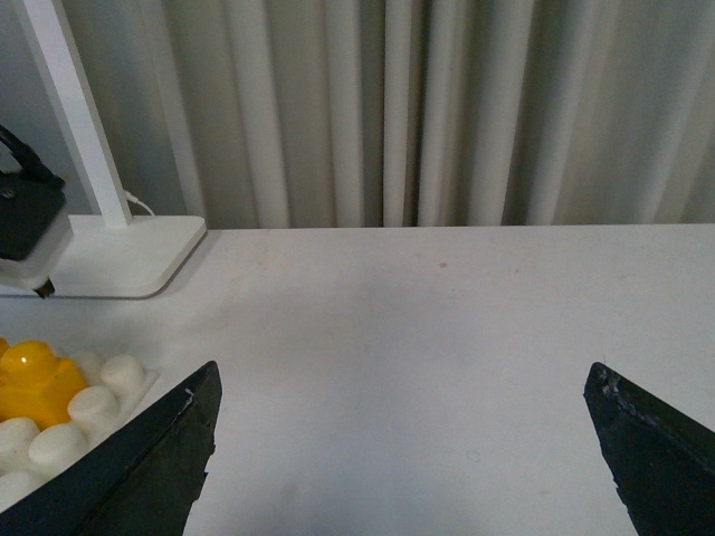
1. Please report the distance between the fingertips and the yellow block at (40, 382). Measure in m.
about 0.27 m
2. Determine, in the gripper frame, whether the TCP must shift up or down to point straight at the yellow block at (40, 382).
down
